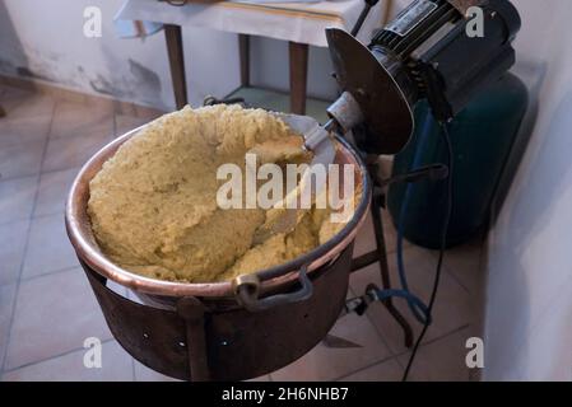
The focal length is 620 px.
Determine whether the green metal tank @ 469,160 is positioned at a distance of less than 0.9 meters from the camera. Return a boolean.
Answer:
False
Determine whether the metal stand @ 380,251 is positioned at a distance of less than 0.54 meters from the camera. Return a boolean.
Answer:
False
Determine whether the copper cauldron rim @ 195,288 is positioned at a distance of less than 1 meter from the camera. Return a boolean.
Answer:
True
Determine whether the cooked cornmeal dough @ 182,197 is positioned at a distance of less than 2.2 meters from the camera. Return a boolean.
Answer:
True
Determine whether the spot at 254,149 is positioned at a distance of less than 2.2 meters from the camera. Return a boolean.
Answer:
True
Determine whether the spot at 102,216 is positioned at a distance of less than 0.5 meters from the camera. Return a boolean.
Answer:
False
